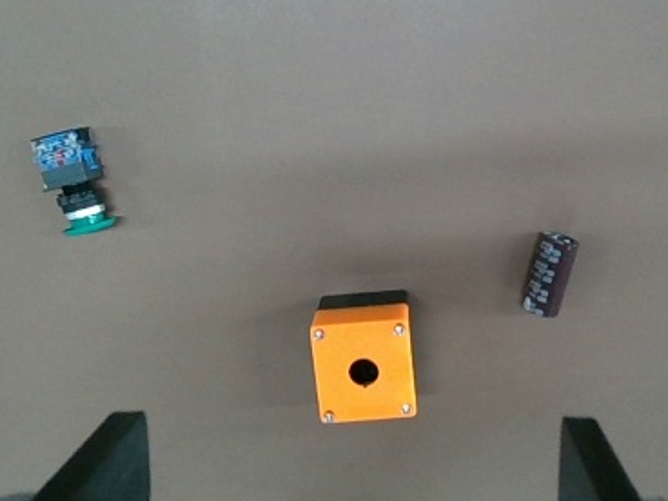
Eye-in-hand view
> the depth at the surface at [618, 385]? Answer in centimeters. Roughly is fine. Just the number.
58
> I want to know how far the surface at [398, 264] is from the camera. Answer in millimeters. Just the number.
566
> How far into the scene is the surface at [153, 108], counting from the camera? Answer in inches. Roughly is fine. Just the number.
21
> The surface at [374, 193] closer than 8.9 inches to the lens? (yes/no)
no
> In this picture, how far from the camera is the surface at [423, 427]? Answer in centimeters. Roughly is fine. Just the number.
61
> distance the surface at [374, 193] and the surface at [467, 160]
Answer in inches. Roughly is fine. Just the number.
3
